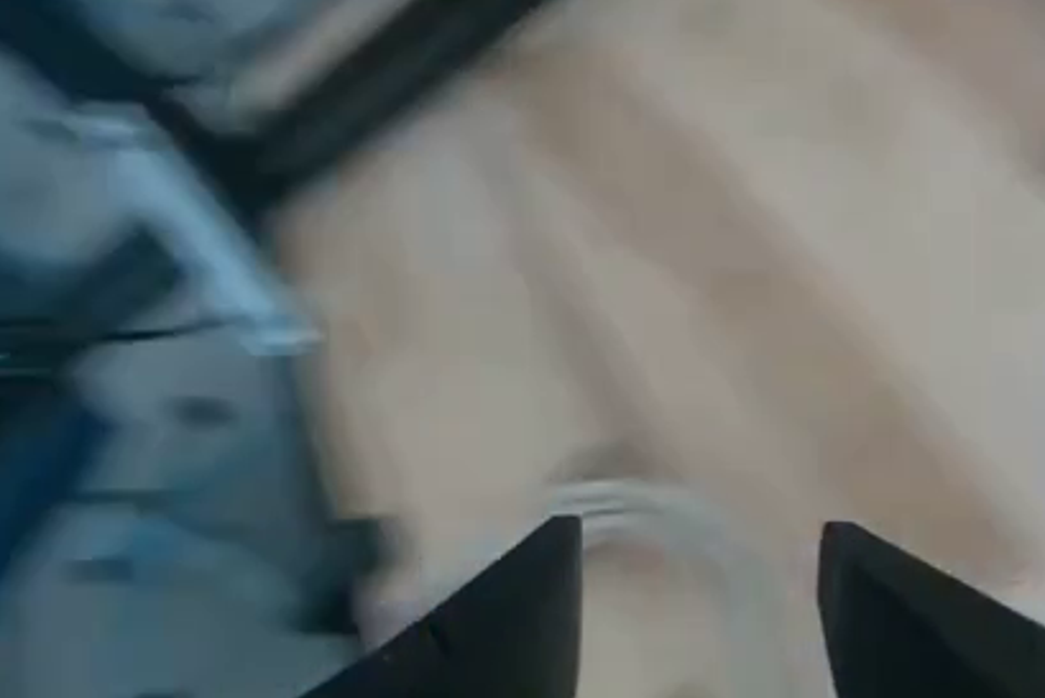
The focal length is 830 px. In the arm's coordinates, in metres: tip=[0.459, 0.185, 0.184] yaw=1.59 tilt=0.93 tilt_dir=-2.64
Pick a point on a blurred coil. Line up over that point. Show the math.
Blurred coil: at (650, 637)
Spot straight below the gripper: (985, 691)
Offset right in the picture ~ -0.115 m
Offset up in the picture ~ 0.026 m
Picture right, in the arm's axes = (cos(yaw), sin(yaw)) = (cos(1.59), sin(1.59)) = (-0.019, 1.000)
Picture up, in the arm's axes = (-sin(yaw), cos(yaw)) = (-1.000, -0.019)
Move = offset right * picture right + offset up * picture up = -0.115 * (-0.019, 1.000) + 0.026 * (-1.000, -0.019) = (-0.024, -0.115) m
Goal = tip + move = (0.459, 0.185) + (-0.024, -0.115) = (0.435, 0.070) m
Distance to move = sqrt((-0.024)**2 + (-0.115)**2) = 0.117 m
Lined up to begin with (within 0.02 m)? 0.117 >= 0.02, so no
